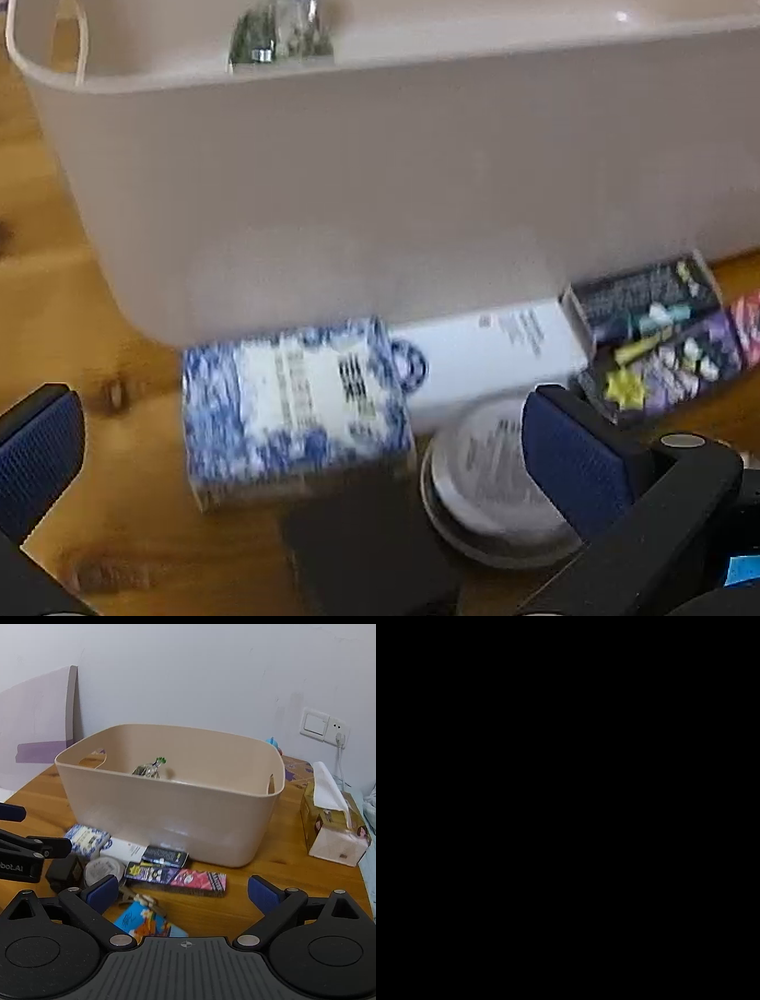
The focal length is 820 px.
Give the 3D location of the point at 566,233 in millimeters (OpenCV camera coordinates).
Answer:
(57, -21, 242)

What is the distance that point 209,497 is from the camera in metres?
0.228

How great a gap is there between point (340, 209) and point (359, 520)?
0.265 ft

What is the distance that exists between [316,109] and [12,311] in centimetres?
16.6

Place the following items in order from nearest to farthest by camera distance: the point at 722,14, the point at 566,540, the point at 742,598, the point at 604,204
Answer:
the point at 742,598
the point at 566,540
the point at 604,204
the point at 722,14

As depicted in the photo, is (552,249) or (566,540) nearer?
(566,540)

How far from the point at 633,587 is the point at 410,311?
0.610 feet

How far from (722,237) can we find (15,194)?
285mm

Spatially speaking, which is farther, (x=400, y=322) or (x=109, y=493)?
(x=400, y=322)

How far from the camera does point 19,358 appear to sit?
0.886 feet

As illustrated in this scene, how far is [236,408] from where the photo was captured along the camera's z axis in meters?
0.233

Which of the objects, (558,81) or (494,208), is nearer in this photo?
(558,81)

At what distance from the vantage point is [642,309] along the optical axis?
0.256 metres

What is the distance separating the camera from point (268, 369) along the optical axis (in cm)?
24.2

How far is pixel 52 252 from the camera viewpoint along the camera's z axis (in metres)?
0.303

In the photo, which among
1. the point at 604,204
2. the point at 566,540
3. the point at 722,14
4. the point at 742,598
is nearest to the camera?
the point at 742,598

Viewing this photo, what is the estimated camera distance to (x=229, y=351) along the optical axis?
0.246 metres

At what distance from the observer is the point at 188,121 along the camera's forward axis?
0.592ft

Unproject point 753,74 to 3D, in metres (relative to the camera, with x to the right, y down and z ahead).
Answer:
(0.106, -0.062, 0.206)

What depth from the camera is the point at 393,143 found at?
7.75 inches

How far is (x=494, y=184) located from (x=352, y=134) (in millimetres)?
45

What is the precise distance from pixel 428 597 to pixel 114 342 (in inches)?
5.79

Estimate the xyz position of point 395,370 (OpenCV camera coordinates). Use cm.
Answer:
(0.5, 1.9, 24.5)
